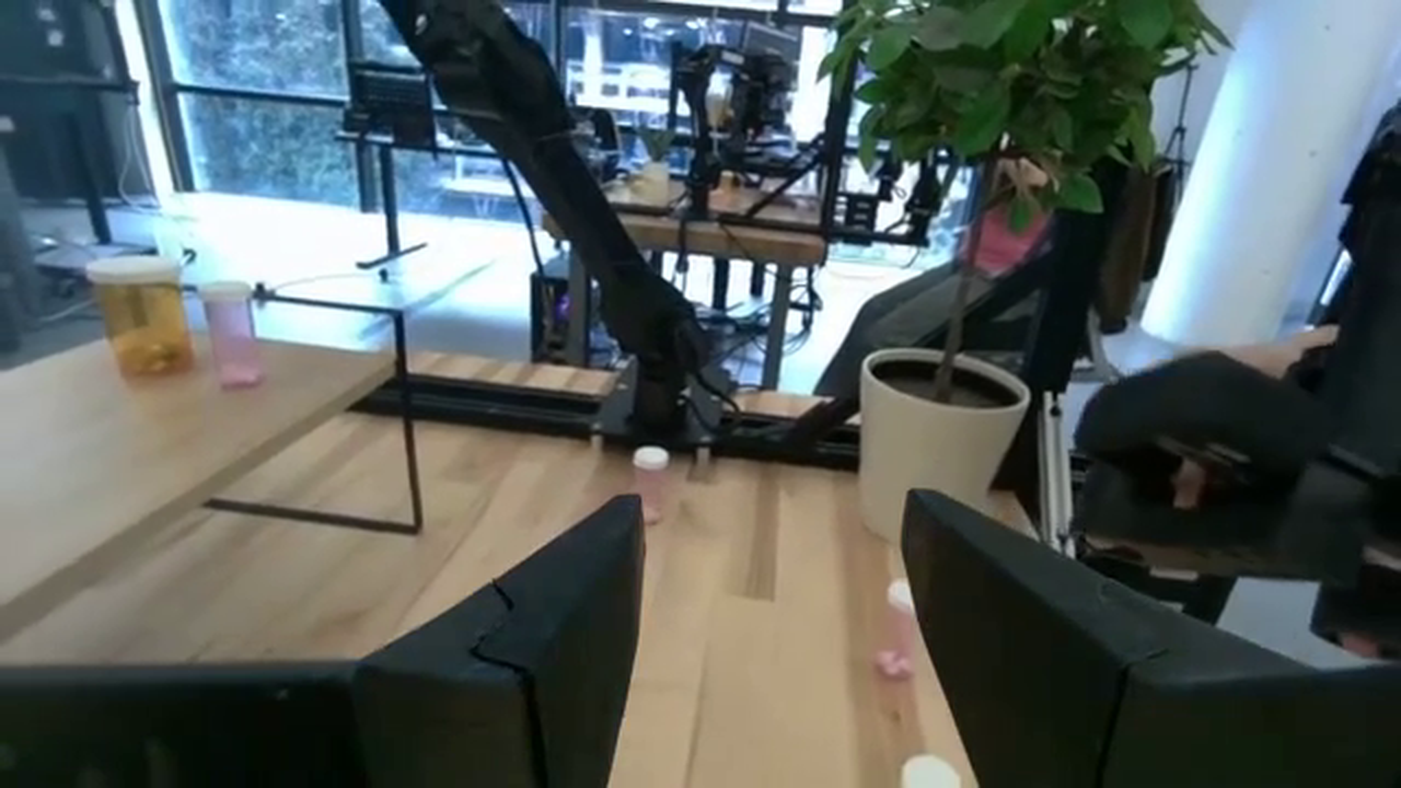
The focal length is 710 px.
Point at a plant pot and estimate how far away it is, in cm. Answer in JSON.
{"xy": [935, 445], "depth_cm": 54.4}
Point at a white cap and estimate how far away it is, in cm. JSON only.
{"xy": [143, 270], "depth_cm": 41.5}
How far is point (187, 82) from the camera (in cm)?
400.1
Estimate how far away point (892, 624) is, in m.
0.494
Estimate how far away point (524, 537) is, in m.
0.563
